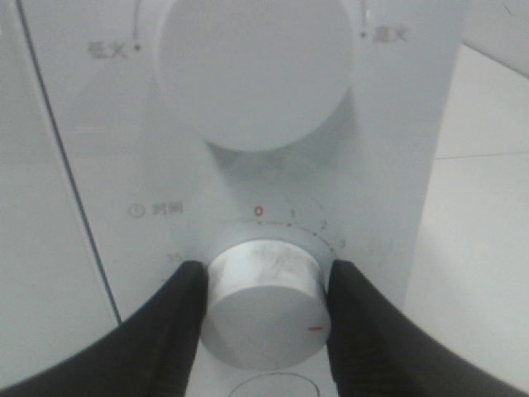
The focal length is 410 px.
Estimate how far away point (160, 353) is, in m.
0.071
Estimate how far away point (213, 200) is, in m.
0.104
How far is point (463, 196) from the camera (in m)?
0.330
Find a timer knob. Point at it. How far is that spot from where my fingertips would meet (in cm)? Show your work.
Where the fingertips would meet: at (265, 291), depth ~ 12.0 cm
Timer knob: at (262, 318), depth ~ 10.7 cm
Ahead = object depth - fingertip depth = 10.7 - 12.0 = -1.3 cm
Right of the fingertips ~ -0.1 cm
Down from the fingertips ~ 0.4 cm
Straight-line distance = sqrt(ahead**2 + right**2 + down**2) = sqrt((-1.3)**2 + (-0.1)**2 + 0.4**2) = 1.4 cm
